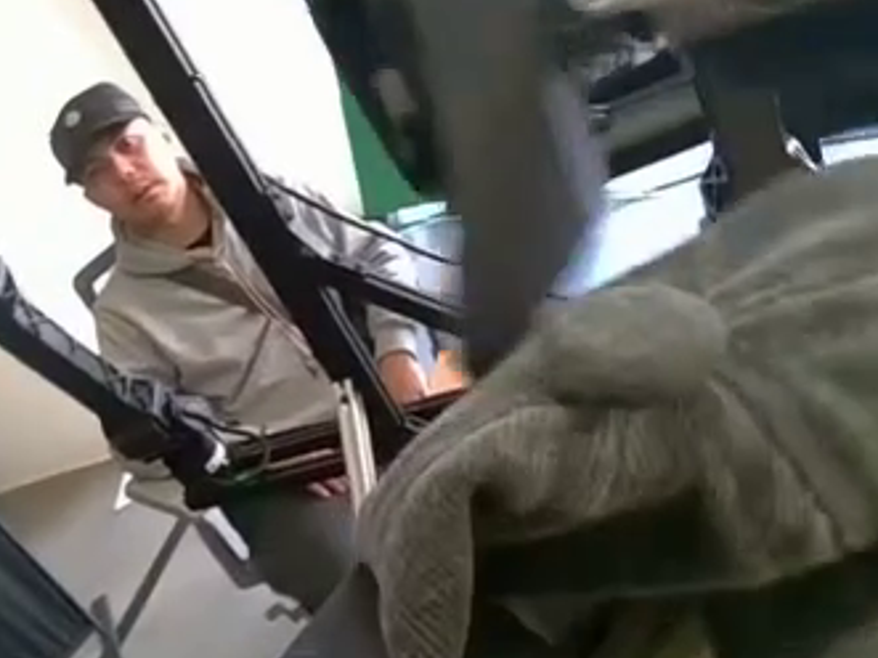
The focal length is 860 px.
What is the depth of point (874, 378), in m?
0.093
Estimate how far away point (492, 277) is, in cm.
12.7
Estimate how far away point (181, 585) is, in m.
2.610
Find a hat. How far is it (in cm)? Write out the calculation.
Location: (104, 110)
Edges: (57, 155), (124, 91)
Size in the image = √((124 − 57)² + (155 − 91)²) = 93 px
True size ≈ 13.5 cm
Depth = focal length × true size ÷ size in the image = 860 × 13.5 ÷ 93 = 124.8 cm
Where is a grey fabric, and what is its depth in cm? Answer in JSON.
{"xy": [863, 378], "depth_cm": 9.2}
